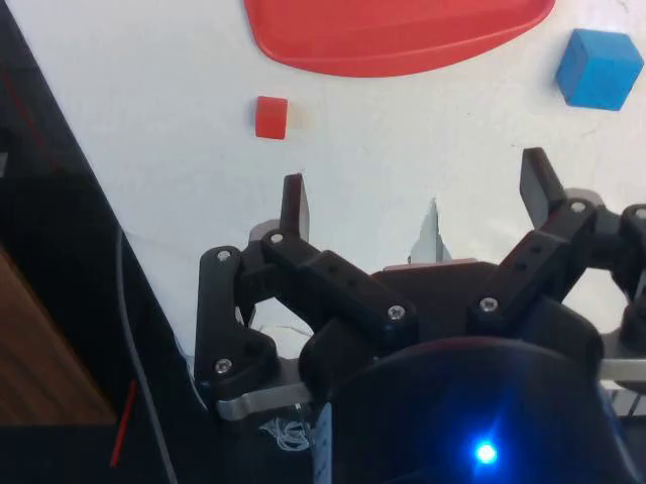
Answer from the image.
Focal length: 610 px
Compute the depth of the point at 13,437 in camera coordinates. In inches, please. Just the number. 45
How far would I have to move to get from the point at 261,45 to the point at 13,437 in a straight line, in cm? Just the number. 96
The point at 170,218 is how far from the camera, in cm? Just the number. 73
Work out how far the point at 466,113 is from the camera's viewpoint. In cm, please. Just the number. 61
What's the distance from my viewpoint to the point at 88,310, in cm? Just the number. 132
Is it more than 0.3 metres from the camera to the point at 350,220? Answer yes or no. Yes.
